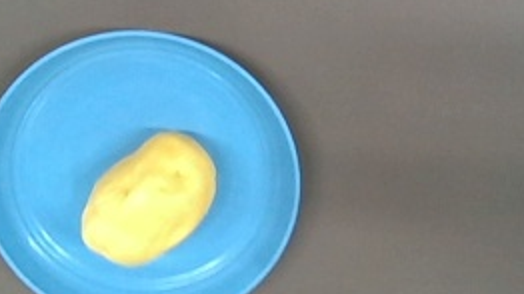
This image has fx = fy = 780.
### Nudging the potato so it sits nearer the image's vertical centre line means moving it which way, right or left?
right

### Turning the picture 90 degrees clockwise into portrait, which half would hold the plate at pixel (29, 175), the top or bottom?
top

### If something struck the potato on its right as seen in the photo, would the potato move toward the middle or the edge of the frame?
the edge

